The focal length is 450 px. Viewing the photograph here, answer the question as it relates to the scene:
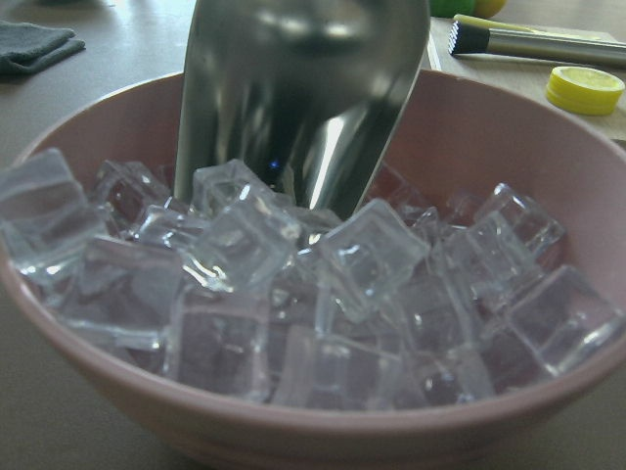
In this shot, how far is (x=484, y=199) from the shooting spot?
0.209 metres

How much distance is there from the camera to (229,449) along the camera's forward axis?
0.333 ft

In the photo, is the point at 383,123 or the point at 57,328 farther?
the point at 383,123

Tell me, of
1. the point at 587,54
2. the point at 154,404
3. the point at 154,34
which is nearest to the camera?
the point at 154,404

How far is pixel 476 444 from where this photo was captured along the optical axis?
10.1 centimetres

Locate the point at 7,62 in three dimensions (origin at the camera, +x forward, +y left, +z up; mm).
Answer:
(410, 278, 159)

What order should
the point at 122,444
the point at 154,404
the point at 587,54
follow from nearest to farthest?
the point at 154,404 → the point at 122,444 → the point at 587,54

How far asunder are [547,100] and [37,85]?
0.455 meters

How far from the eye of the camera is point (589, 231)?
16.1 cm

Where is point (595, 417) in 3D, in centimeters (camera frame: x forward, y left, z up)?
(18.7, -11.6, -7.4)

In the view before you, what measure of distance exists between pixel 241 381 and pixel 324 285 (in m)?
0.034

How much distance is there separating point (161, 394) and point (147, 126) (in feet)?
0.456

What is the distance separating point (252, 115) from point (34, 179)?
0.287 ft

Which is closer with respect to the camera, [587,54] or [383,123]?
[383,123]

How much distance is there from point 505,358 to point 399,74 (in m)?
0.115

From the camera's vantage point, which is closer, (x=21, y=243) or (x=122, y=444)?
(x=21, y=243)

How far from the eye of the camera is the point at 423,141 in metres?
0.223

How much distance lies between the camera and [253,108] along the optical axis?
0.189 m

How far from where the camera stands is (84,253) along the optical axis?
11.4 centimetres

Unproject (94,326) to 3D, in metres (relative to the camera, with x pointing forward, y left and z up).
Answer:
(0.111, 0.053, -0.022)

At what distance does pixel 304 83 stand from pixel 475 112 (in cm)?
8.1

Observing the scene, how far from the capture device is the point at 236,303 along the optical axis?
11.8cm

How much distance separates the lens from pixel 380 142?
0.186 metres
